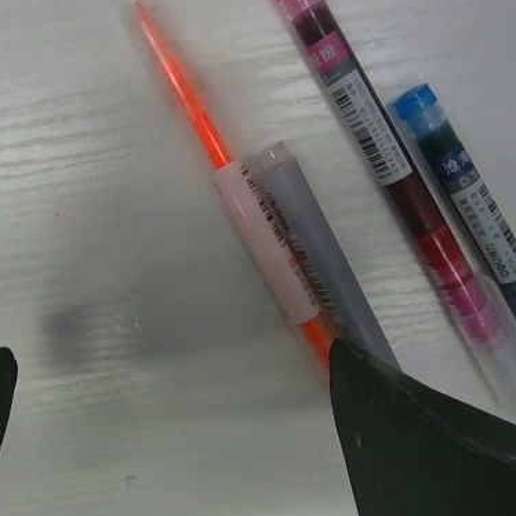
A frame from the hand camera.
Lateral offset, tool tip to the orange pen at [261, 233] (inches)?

Maybe 1.0 inches right.

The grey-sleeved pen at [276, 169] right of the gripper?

Yep

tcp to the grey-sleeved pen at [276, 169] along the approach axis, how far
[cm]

About 3.4 centimeters.

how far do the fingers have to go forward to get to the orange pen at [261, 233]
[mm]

I'd say 25 millimeters.

